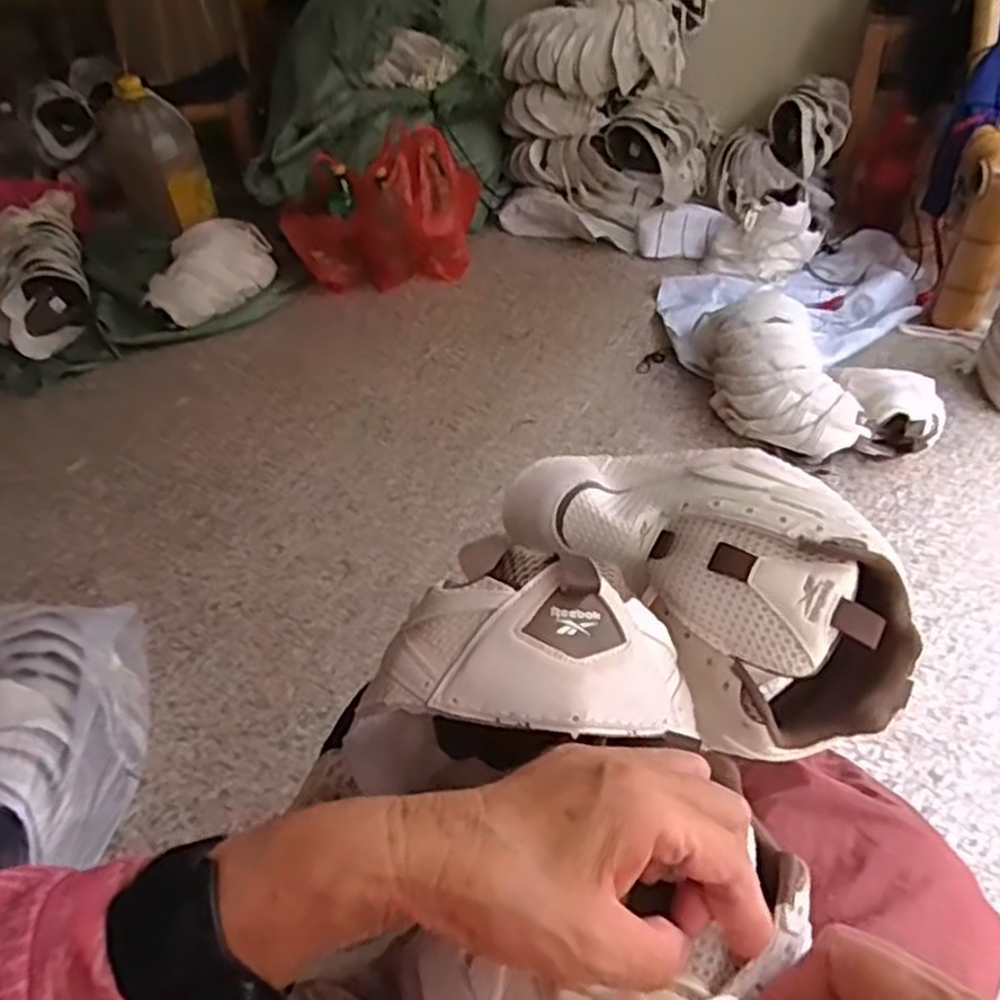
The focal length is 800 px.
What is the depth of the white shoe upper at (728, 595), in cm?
41.5
